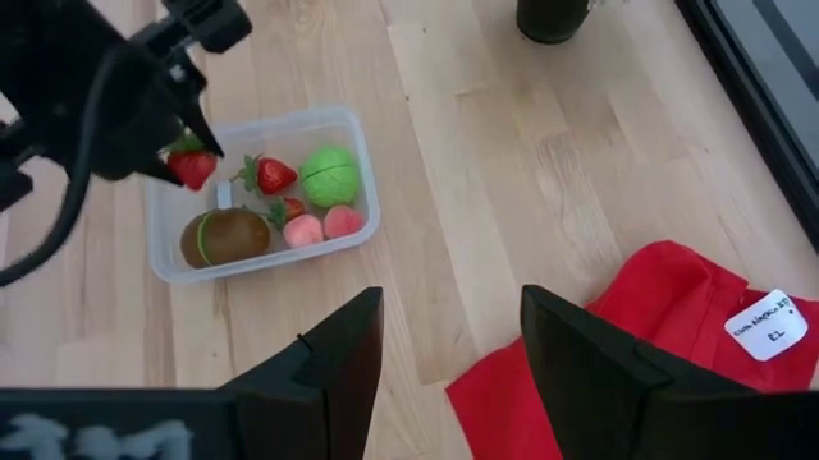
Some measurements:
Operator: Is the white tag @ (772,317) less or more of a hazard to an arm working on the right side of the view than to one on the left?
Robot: more
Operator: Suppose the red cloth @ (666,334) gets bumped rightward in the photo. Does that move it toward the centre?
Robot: no
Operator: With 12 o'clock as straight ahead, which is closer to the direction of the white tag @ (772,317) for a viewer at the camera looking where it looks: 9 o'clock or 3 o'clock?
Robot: 3 o'clock
